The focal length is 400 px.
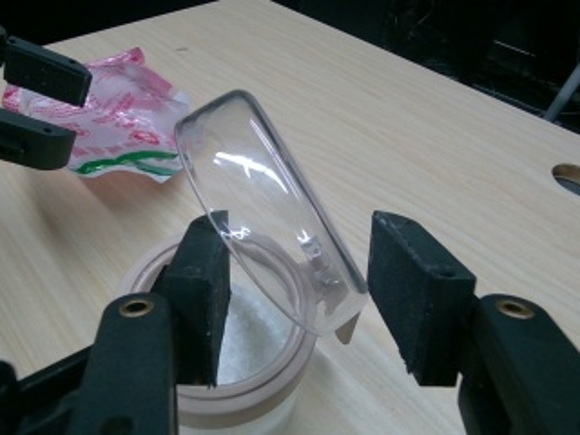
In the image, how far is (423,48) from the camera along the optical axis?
6.082 ft

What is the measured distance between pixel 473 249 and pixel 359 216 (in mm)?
89

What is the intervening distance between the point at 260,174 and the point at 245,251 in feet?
0.062

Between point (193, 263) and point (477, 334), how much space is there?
0.171ft

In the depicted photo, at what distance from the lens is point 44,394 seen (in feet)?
0.190

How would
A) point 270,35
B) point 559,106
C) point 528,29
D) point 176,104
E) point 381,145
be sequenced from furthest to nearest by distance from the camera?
point 528,29, point 559,106, point 270,35, point 381,145, point 176,104

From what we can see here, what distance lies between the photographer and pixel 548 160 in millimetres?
401

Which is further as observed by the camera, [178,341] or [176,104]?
[176,104]

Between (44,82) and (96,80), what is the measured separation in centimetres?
14.5

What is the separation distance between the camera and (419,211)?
0.332m

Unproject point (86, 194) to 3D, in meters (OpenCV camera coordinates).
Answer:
(-0.163, -0.018, 0.306)

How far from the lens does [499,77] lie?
73.95 inches

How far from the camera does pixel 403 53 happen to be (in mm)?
1812

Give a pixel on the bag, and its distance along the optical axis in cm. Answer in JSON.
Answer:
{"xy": [118, 118], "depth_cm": 30.9}

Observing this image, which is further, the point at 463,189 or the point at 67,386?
the point at 463,189

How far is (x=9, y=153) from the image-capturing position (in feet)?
0.523

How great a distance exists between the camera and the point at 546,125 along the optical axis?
44.6cm

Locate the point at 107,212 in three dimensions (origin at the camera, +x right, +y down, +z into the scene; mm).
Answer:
(-140, -4, 294)
